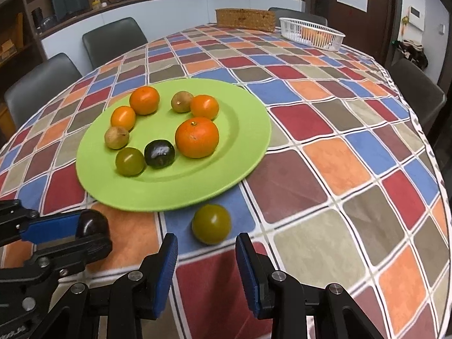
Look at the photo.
<question>Where in the image do you see a wicker box, and how far from the camera (in meters)?</question>
<answer>(245, 19), 0.603 m</answer>
<question>At which pixel can you see a white basket, and how far away, in meters?</question>
<answer>(293, 29), 0.483 m</answer>
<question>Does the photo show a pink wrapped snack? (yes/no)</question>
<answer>no</answer>
<question>Find a plate and give the pixel.</question>
<answer>(245, 143)</answer>
<question>Find a dark plum. Give the pixel, then the depth in meters.</question>
<answer>(92, 222), 0.112 m</answer>
